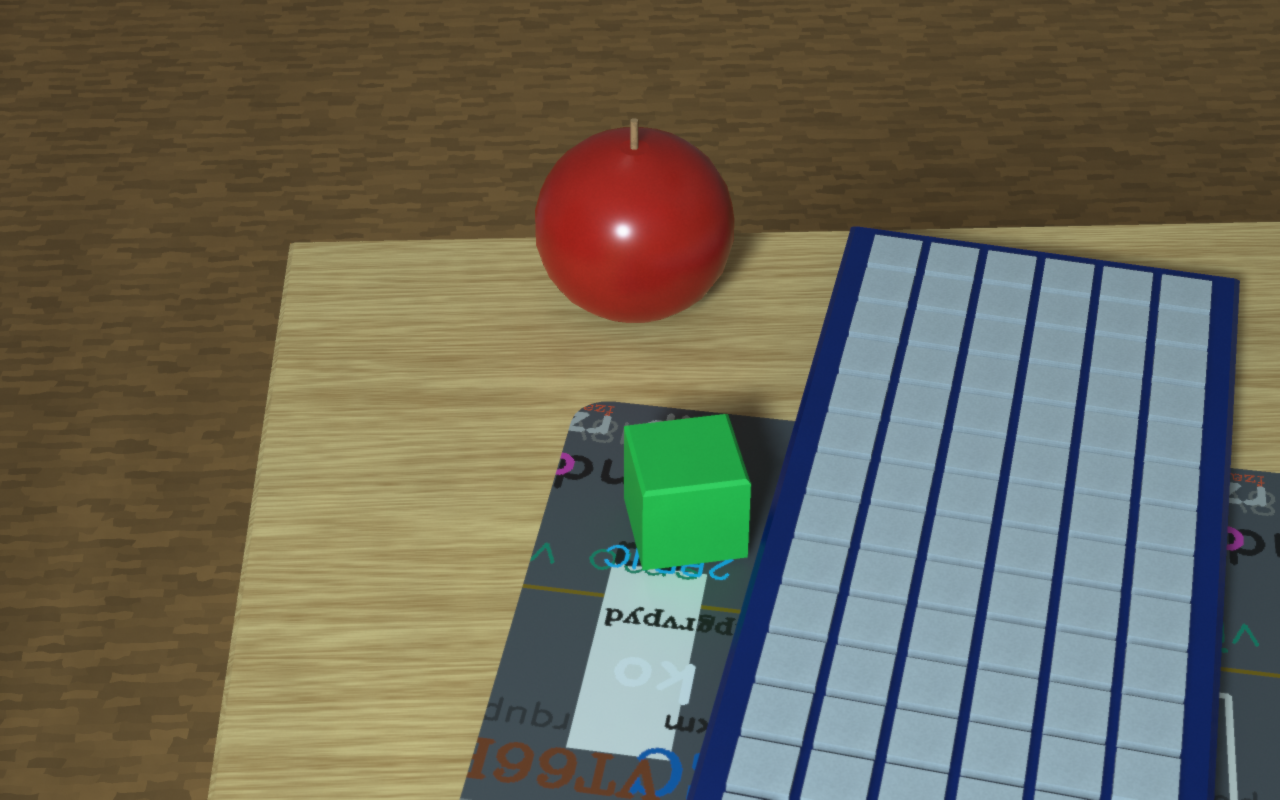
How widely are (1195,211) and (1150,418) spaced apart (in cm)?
162.4

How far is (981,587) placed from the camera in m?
0.61

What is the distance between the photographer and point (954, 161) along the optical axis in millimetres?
2288

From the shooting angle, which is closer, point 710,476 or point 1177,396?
point 710,476

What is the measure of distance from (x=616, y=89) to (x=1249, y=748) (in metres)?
1.88

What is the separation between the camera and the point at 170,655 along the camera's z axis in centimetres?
174.3

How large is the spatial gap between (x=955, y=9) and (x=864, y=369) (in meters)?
1.93

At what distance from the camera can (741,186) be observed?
2252mm

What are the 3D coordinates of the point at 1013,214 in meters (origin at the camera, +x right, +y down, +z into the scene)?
(0.381, -0.189, 2.213)

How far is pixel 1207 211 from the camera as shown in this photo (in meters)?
2.22

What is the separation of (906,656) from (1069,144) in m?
1.80

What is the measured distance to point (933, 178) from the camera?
226.3 centimetres

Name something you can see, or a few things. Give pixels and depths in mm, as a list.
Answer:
- cube (686, 491): 612 mm

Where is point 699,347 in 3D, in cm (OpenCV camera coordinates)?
(1.9, -1.7, 71.2)

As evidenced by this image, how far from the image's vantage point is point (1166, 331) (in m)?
0.69

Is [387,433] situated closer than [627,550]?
No

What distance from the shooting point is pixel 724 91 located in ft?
7.85

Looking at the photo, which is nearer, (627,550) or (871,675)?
(871,675)
